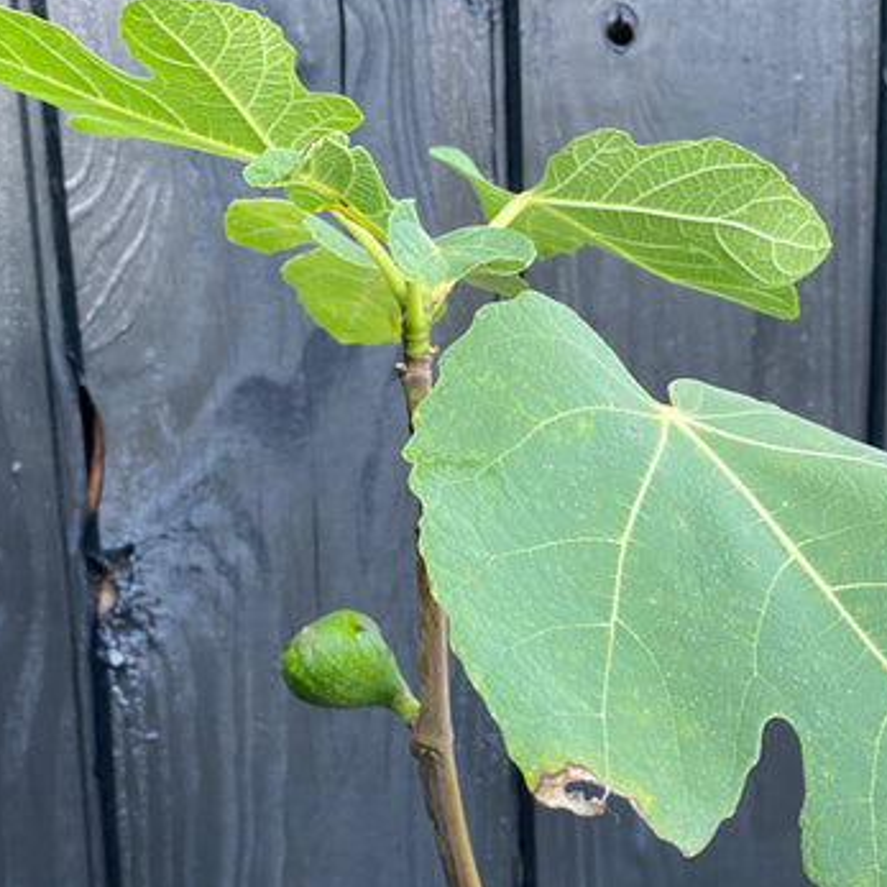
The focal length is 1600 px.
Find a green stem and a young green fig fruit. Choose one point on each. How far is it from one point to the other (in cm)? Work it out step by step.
Green stem: pixel (453, 806), depth ≈ 38.5 cm
Young green fig fruit: pixel (346, 665), depth ≈ 39.2 cm
Offset across the image ≈ 4.2 cm
Depth offset = 39.2 - 38.5 = 0.7 cm
Total distance = √(offset across the image² + depth offset²) = √(4.2² + 0.7²) = 4.3 cm
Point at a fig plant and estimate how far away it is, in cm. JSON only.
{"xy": [737, 599], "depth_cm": 36.3}
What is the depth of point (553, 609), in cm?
33.8
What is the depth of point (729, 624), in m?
0.36
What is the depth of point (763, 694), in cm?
35.6
